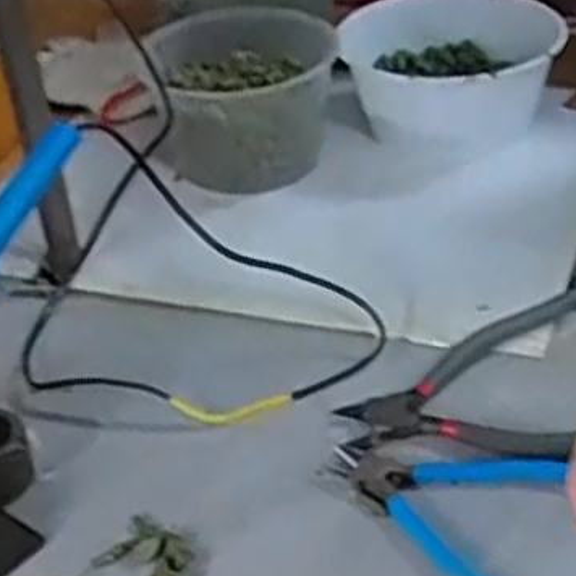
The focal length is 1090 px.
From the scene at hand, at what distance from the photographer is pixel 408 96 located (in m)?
0.826

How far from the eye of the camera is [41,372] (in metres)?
0.697

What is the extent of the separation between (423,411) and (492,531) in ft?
0.323

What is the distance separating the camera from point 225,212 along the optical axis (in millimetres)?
810

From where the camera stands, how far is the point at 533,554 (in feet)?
1.676

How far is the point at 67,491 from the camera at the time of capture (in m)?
0.604

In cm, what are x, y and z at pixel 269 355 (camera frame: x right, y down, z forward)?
(-1.2, 4.3, 69.9)

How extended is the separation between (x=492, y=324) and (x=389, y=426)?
0.357ft

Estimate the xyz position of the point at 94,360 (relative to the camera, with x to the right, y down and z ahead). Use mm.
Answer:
(-123, 47, 710)

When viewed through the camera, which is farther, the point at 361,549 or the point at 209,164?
the point at 209,164

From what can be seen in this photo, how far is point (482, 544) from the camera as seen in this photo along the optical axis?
20.75 inches

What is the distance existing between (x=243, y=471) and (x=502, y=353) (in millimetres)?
176

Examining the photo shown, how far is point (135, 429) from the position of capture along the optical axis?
636mm

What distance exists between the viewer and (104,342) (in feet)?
2.385

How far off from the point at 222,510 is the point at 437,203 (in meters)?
0.313

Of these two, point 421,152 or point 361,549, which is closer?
point 361,549

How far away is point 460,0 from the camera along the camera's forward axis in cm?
94.6

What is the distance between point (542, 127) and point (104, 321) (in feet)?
1.219

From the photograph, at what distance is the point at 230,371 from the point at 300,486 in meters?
0.135

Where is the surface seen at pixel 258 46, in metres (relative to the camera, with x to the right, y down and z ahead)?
(-0.023, -0.192, 0.905)
